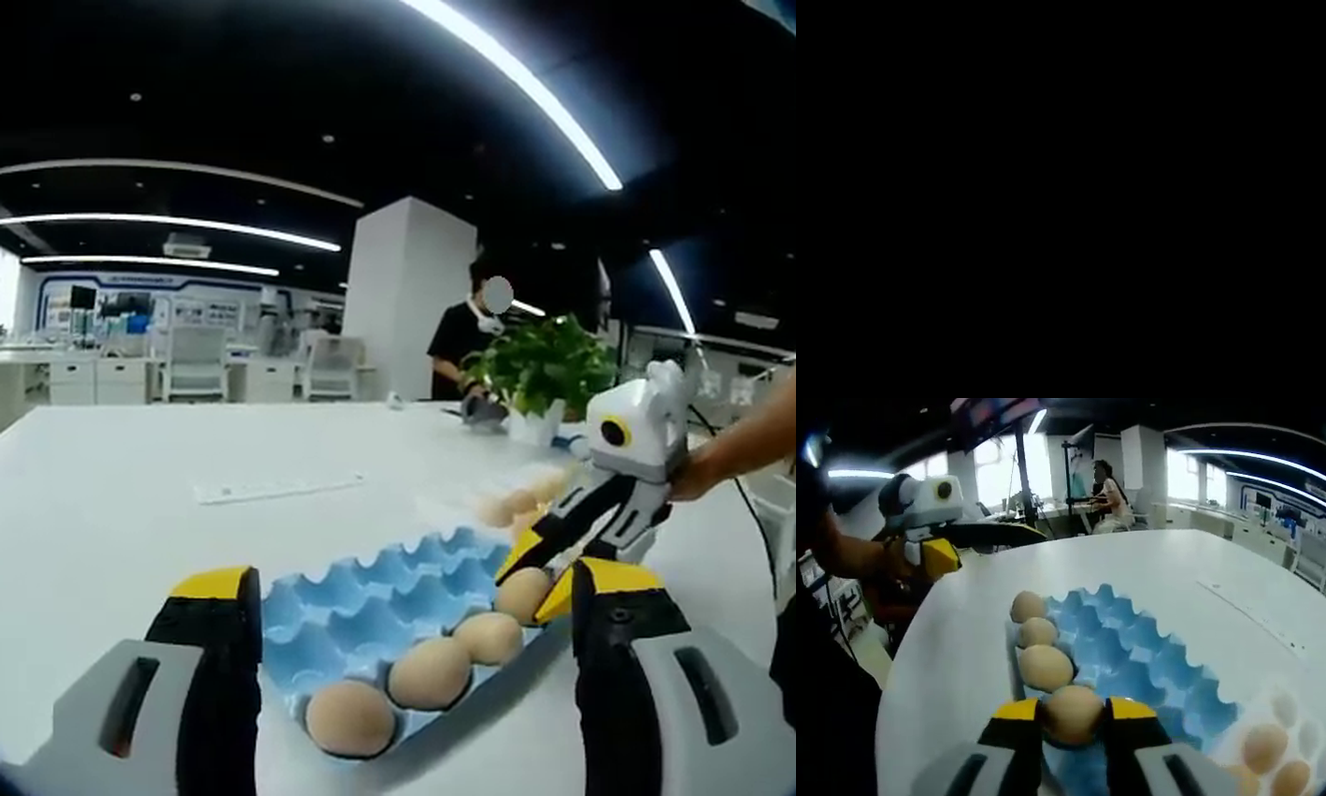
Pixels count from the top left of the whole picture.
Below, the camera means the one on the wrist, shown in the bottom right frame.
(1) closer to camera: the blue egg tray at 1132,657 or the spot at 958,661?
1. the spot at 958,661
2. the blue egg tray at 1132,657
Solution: 2
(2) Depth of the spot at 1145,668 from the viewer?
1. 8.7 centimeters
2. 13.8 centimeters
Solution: 2
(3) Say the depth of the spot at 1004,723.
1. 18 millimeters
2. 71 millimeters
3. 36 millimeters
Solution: 2
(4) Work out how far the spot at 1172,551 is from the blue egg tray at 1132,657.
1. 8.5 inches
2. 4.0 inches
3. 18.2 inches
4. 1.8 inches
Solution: 3
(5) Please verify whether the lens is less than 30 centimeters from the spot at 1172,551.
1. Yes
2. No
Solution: 2
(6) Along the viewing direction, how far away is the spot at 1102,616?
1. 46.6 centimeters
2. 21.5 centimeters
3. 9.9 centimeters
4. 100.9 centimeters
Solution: 2
